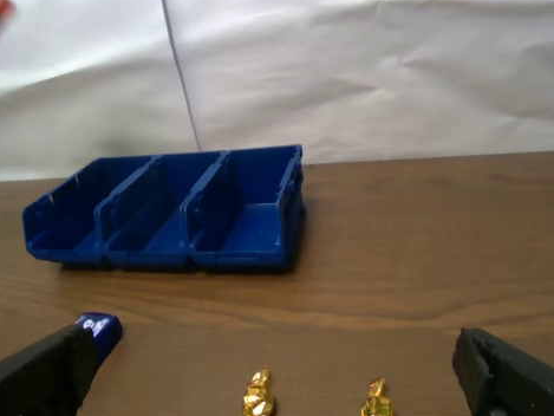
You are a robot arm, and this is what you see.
- depth check: the point at [168, 310] vs the point at [206, 109], which is farther
= point at [206, 109]
- depth check: the point at [249, 21] vs the point at [393, 363], which is farther
= point at [249, 21]
- depth check: the point at [412, 187] vs the point at [92, 56], which is farther
= point at [92, 56]
- Estimate depth: the point at [457, 53]. (in centimetres) Just the number.
= 50.9
- Kindly provide the distance between the point at [168, 310] and the point at [412, 187]. (in centimetres) Just the number.
= 34.2
